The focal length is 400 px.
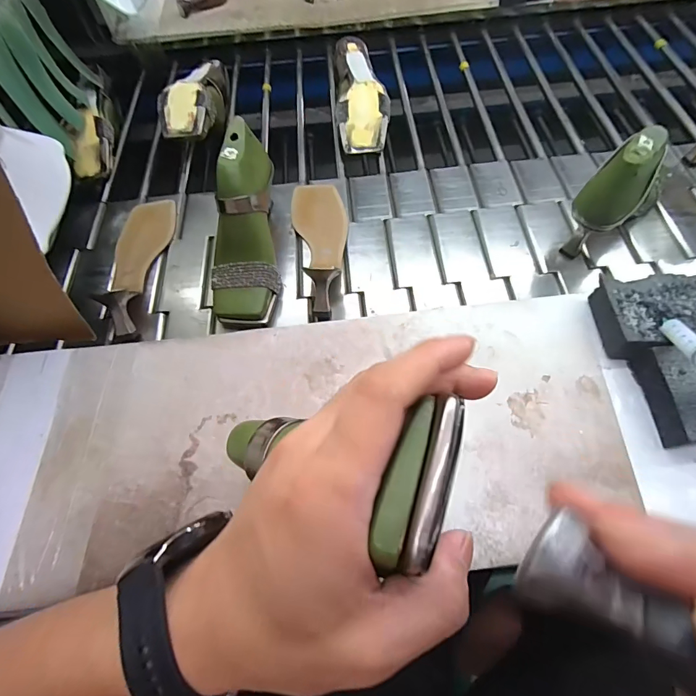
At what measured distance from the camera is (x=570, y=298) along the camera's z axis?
17.38 inches

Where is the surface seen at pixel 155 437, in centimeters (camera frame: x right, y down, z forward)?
(-18.3, 8.5, 38.2)

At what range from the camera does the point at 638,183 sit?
45.1cm

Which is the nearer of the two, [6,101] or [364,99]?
[6,101]

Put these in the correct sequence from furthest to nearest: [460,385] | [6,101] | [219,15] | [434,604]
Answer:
[219,15], [6,101], [460,385], [434,604]

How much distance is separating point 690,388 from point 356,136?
1.797ft

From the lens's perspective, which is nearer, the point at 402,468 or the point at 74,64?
the point at 402,468

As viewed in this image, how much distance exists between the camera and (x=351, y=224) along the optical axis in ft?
1.910

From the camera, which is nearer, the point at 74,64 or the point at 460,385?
the point at 460,385

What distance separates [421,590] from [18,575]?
14.98 inches

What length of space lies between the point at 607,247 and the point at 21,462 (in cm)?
73.1

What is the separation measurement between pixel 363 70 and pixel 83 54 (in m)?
0.538

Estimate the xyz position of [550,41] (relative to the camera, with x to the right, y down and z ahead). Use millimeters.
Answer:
(403, -609, 798)

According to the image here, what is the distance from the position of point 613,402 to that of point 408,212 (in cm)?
36.5

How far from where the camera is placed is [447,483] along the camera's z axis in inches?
5.49

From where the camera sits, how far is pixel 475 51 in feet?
2.584

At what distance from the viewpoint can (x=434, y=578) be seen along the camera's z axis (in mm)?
146

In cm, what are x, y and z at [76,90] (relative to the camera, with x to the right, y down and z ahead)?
(-41.9, -39.8, 62.1)

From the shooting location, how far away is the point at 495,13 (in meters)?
0.824

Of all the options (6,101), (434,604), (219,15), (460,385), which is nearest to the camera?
(434,604)

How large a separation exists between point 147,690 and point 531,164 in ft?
2.364

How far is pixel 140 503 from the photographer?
0.355m

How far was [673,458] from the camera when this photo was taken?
359 mm
